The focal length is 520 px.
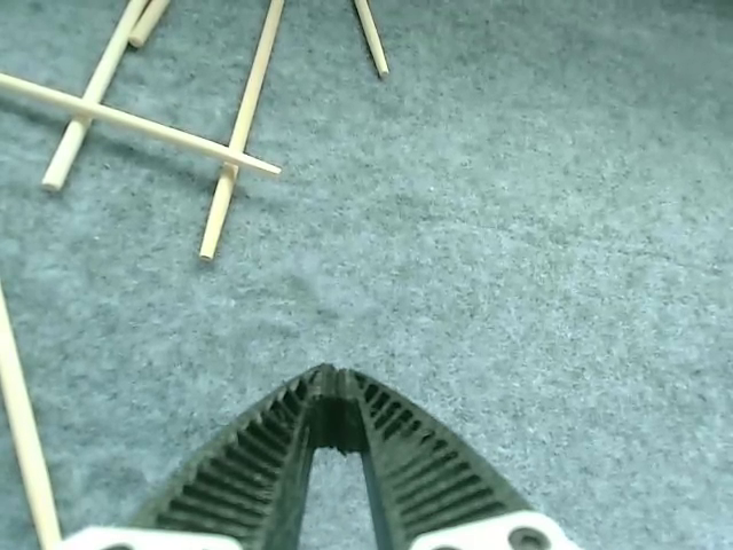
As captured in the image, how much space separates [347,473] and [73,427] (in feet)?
0.28

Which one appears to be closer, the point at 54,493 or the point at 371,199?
the point at 54,493

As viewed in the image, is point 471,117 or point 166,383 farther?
point 471,117

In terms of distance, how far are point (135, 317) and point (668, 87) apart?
302 millimetres

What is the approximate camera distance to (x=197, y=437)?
16.4cm

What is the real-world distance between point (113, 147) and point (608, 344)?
21.1 cm

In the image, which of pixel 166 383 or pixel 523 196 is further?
pixel 523 196

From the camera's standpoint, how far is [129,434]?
0.521 ft

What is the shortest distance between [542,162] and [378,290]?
0.11 meters

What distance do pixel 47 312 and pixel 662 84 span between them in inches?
12.71

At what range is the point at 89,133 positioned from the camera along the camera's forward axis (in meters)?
0.20

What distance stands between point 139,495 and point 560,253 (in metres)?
0.18

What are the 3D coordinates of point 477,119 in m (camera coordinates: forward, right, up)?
(0.249, 0.055, 0.072)

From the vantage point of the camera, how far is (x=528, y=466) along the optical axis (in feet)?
0.61

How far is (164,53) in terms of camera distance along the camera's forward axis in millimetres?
221

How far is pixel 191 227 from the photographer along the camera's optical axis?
0.629 feet

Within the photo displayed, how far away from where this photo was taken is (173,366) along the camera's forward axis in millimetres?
171

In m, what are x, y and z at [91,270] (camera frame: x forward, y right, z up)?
(0.177, -0.092, 0.000)

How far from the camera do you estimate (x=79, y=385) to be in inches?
6.38

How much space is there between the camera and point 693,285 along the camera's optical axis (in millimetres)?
237

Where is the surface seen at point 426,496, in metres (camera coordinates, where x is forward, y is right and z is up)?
(0.084, 0.010, -0.036)
